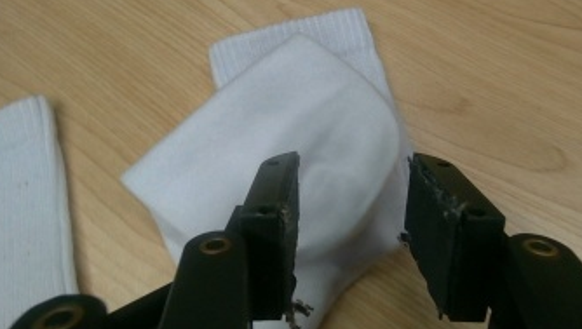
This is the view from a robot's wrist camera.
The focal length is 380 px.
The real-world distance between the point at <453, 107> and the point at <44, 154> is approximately 17.0 cm.
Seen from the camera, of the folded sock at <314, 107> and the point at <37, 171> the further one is the point at <37, 171>.
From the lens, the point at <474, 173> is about 13.8 cm away.
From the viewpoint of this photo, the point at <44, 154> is 16.5 cm away.
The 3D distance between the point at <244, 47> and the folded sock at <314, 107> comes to 6.7 cm.
